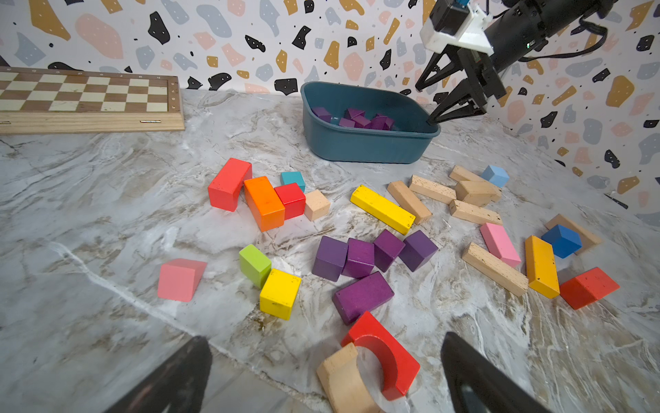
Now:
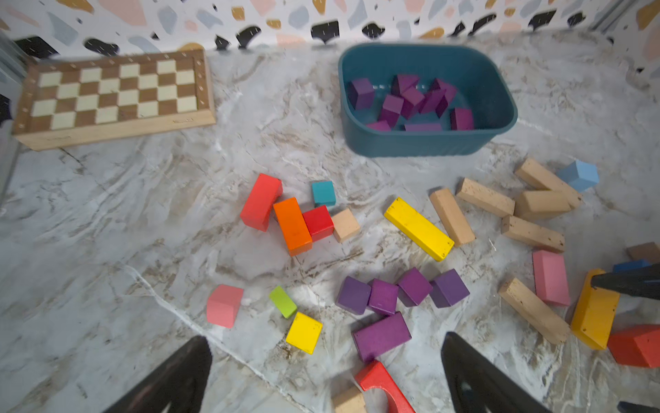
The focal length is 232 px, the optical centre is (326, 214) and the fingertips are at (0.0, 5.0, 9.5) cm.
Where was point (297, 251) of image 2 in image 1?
[269, 225]
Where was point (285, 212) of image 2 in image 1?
[256, 187]
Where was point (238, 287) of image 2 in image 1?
[199, 260]
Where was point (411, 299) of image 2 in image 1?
[388, 255]
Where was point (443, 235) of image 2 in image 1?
[405, 211]
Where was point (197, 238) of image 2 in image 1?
[153, 217]
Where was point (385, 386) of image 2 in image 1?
[377, 334]
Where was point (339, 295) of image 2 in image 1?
[315, 263]
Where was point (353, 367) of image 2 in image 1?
[338, 333]
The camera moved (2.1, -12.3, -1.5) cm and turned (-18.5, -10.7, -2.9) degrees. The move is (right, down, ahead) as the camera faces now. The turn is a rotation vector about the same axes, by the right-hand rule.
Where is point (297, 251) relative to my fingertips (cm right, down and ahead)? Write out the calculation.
In image 1: (269, 225)
Lens distortion: small
Without the rotation = (269, 225) rotated by (18.5, 10.7, 2.9) degrees = (314, 147)
Parallax in y = 147 − 251 = -104 px
Pixels from centre = 147 − 214 = -67 px
Depth = (focal length × move down − pixels from centre × move ahead) / parallax = (232 × (-12.3) − (-67) × (-1.5)) / (-104) = (-2853.6 − 100.5) / (-104) = -2954.1 / (-104) = 28.4 cm
Right of the camera ≈ -3.5 cm
Down from the camera ≈ 4.2 cm
From the fingertips = (right, down, depth) − fingertips = (-3.5, 4.2, 28.4) − (0.0, 5.0, 9.5) = (-3.5, -0.8, 18.9) cm
If I closed now, would that point be between the fingertips? no
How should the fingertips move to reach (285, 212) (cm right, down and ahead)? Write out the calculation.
In image 1: (256, 187)
Lens distortion: small
Without the rotation = (256, 187) rotated by (18.5, 10.7, 2.9) degrees = (301, 105)
Parallax in y = 105 − 212 = -107 px
Pixels from centre = 105 − 214 = -109 px
Depth = (focal length × move down − pixels from centre × move ahead) / parallax = (232 × (-12.3) − (-109) × (-1.5)) / (-107) = (-2853.6 − 163.5) / (-107) = -3017.1 / (-107) = 28.2 cm
Right of the camera = (x − centre x) × depth / focal length = (285 − 326) × 28.2 / 232 = -5.0 cm
Down from the camera = (y − centre y) × depth / focal length = (212 − 214) × 28.2 / 232 = -0.2 cm
From the fingertips = (right, down, depth) − fingertips = (-5.0, -0.2, 28.2) − (0.0, 5.0, 9.5) = (-5.0, -5.2, 18.7) cm
If I closed now, would that point be between the fingertips? no
